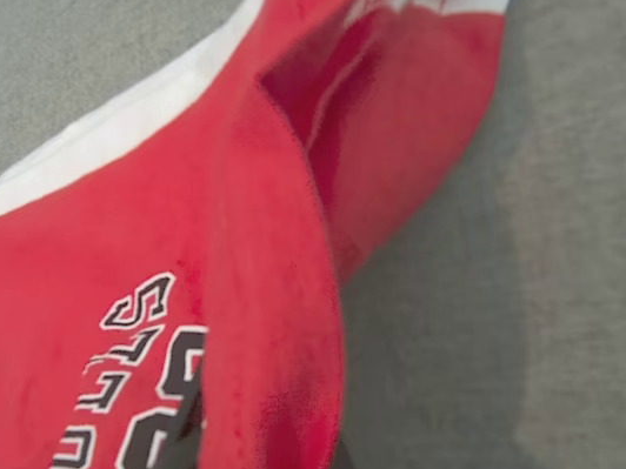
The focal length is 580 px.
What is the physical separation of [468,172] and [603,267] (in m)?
0.029

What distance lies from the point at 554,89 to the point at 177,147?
8.5 cm

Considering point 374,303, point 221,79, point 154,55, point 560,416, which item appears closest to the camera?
point 560,416

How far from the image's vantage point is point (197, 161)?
5.60 inches

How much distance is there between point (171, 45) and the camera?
0.170m

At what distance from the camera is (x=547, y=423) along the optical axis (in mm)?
105

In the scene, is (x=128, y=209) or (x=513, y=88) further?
(x=128, y=209)

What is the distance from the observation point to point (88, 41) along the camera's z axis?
195 mm

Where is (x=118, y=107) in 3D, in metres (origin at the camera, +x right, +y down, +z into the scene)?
(-0.059, -0.038, 0.173)

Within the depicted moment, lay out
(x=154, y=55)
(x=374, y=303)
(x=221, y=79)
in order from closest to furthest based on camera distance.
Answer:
(x=374, y=303) → (x=221, y=79) → (x=154, y=55)

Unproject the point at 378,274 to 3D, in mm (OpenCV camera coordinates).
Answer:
(13, 9, 125)

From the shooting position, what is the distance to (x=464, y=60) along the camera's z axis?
119mm

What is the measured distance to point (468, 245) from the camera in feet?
0.383

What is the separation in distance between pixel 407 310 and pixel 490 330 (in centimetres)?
1.6

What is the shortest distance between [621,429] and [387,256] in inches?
2.02

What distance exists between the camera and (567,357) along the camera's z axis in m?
0.105

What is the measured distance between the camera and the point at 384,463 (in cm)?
11.9

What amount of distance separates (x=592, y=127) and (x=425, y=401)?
0.058 meters

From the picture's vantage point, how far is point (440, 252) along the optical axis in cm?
11.9

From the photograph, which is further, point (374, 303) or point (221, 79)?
point (221, 79)

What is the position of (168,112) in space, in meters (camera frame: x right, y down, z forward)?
(-0.039, -0.033, 0.156)

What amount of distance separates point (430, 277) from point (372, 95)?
3.7 cm
